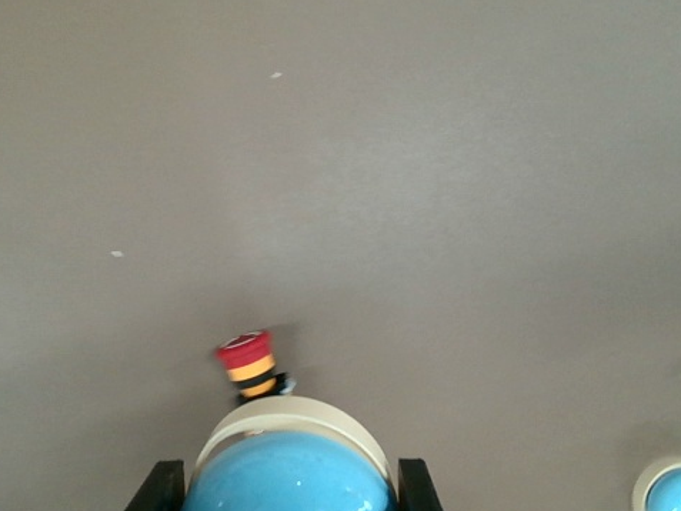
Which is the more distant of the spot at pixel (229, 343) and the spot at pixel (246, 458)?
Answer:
The spot at pixel (229, 343)
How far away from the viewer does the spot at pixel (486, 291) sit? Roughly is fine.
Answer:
Approx. 40 centimetres
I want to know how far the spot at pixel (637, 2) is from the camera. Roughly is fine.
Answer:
Approx. 40 centimetres
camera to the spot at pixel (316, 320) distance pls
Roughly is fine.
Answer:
Approx. 39 centimetres
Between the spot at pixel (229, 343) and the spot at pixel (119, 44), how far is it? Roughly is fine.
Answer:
Approx. 22 centimetres
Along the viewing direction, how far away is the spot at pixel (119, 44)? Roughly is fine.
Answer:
Approx. 38 centimetres
